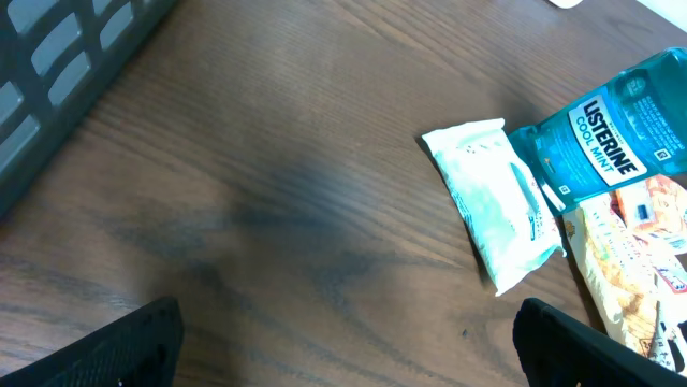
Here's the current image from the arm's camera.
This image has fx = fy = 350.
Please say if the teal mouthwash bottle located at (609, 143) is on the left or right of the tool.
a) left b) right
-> b
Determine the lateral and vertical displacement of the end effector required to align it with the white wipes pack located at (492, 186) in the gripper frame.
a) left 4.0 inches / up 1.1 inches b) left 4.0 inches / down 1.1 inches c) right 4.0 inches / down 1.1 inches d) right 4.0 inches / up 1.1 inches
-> c
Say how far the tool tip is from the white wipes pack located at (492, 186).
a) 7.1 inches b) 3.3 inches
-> a
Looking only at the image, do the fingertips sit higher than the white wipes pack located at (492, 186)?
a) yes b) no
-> b
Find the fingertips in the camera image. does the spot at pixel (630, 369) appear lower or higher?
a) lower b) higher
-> a
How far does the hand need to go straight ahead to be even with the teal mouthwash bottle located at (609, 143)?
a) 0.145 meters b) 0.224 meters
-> a
